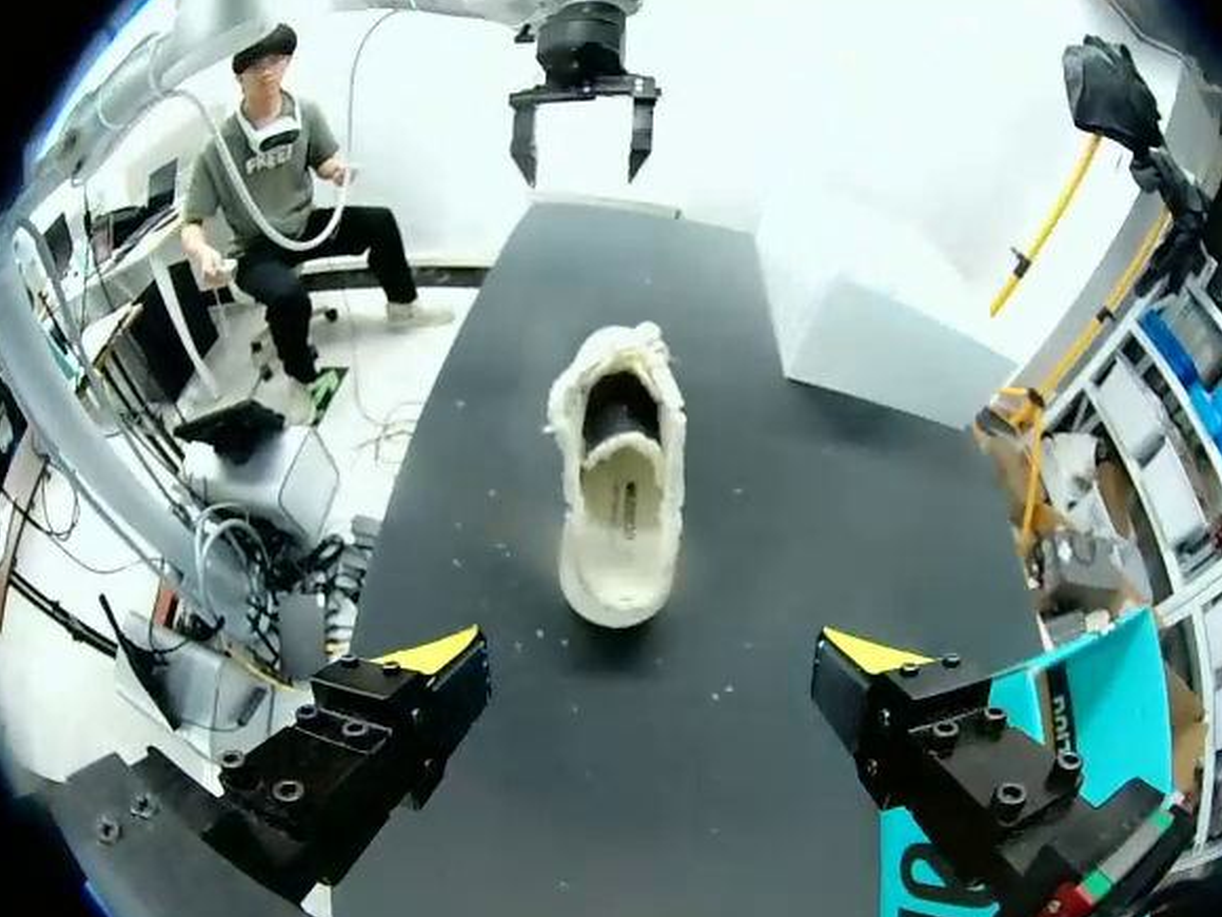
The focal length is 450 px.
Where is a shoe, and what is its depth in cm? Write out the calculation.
Pixel: (618, 414)
Edge pixels: (563, 475), (683, 475)
Apparent span = 683 - 563 = 120 px
Actual span: about 7.7 cm
Depth = focal length * actual span / apparent span = 450 * 7.7 / 120 = 28.9 cm
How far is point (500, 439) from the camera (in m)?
0.363
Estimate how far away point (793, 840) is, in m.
0.222
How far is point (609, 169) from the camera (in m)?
1.188
